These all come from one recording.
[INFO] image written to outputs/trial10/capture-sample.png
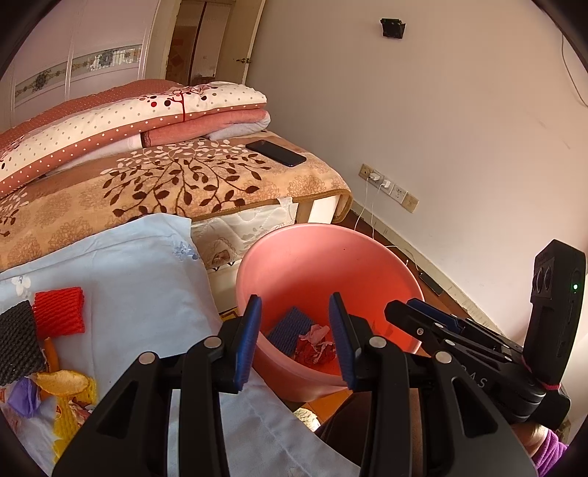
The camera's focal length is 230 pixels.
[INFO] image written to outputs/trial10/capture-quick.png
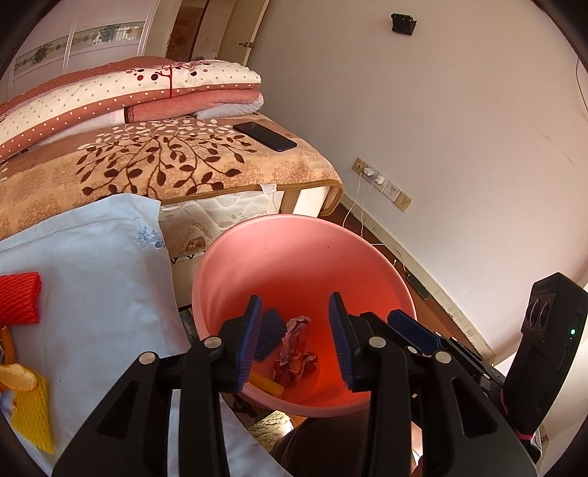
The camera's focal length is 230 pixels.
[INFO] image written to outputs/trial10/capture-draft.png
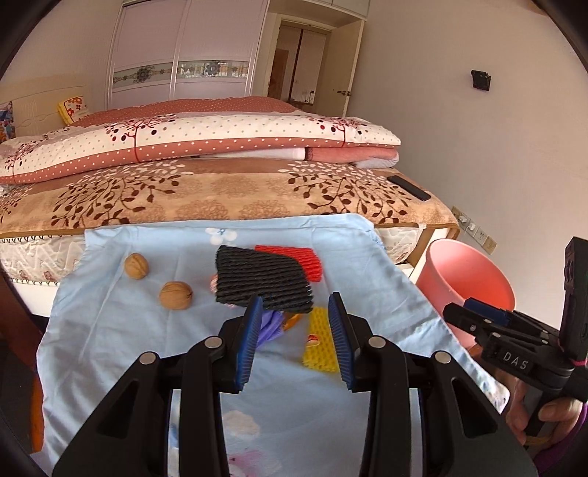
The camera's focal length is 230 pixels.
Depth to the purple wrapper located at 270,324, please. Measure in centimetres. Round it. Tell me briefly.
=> That's 21 cm.
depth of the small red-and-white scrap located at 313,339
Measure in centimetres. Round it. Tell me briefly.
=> Looks like 22 cm.
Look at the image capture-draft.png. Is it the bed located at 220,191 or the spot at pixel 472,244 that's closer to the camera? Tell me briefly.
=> The bed located at 220,191 is closer to the camera.
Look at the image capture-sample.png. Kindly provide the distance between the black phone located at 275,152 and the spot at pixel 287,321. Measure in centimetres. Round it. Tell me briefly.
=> It's about 40 cm.
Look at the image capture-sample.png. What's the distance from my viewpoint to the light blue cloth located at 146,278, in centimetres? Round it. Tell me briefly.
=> Approximately 23 cm.
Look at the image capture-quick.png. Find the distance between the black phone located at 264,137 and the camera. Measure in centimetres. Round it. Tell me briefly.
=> I'd estimate 47 cm.
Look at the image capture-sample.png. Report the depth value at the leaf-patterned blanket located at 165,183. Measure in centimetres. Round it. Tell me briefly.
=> Depth: 36 cm.
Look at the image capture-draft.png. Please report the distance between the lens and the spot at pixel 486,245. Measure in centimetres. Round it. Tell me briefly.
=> About 102 cm.
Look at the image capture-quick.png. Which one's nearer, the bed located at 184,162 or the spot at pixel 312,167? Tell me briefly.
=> The bed located at 184,162, I think.
